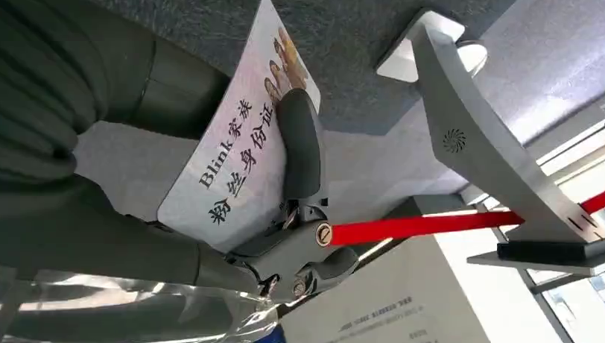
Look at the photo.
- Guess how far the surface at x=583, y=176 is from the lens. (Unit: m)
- 3.03 m.
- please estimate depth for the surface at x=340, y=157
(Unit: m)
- 2.10 m.
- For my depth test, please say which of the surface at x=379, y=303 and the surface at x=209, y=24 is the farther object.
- The surface at x=379, y=303.
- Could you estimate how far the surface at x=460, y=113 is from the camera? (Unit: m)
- 1.15 m.
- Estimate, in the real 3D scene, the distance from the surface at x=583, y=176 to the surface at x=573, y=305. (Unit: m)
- 1.20 m.
